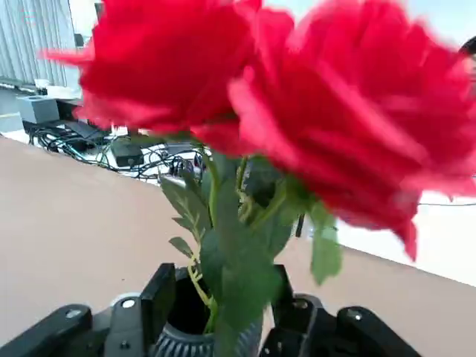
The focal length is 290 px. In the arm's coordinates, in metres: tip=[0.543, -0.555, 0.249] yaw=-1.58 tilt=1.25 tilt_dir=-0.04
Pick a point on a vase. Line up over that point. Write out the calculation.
Vase: at (182, 338)
Going straight down, the gripper lands at: (223, 276)
Offset right in the picture ~ -0.026 m
Offset up in the picture ~ 0.018 m (measured in the arm's xy plane; from this camera angle, the point appears below the landing spot)
Picture right, in the arm's axes = (cos(yaw), sin(yaw)) = (cos(-1.58), sin(-1.58)) = (-0.009, -1.000)
Picture up, in the arm's axes = (-sin(yaw), cos(yaw)) = (1.000, -0.009)
Move = offset right * picture right + offset up * picture up = -0.026 * (-0.009, -1.000) + 0.018 * (1.000, -0.009) = (0.018, 0.026) m
Goal = tip + move = (0.543, -0.555) + (0.018, 0.026) = (0.561, -0.529) m
Distance to move = sqrt(0.018**2 + 0.026**2) = 0.032 m
Lined up before the move (within 0.02 m)? 0.032 >= 0.02, so no
